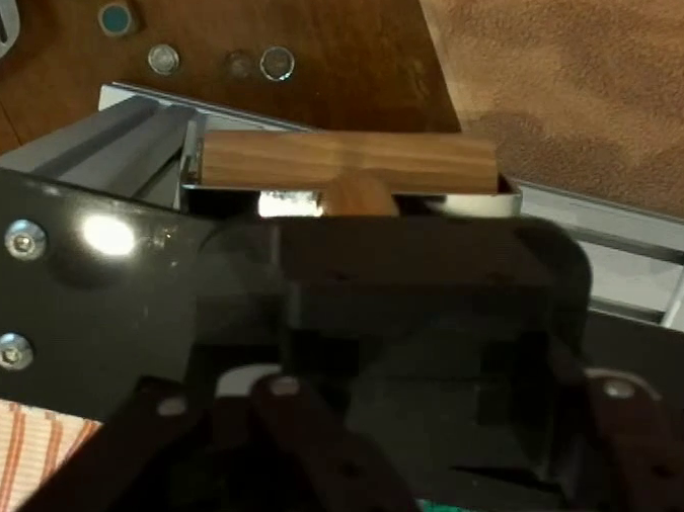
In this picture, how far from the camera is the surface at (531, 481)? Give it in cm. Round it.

The surface at (531, 481) is at a depth of 26cm.

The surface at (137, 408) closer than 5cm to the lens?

No

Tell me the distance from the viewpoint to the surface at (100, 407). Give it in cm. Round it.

From the viewpoint of this photo, the surface at (100, 407) is 24cm away.

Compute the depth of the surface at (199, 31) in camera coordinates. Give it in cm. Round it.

By my estimate, the surface at (199, 31) is 46cm from the camera.

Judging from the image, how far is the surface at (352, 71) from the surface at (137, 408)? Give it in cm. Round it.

As the crow flies, the surface at (352, 71) to the surface at (137, 408) is 39cm.

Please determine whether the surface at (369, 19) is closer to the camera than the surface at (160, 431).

No

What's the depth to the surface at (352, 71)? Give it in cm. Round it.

From where the picture was taken, the surface at (352, 71) is about 47cm away.

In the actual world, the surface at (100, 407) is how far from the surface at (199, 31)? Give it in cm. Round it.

The distance of the surface at (100, 407) from the surface at (199, 31) is about 29cm.

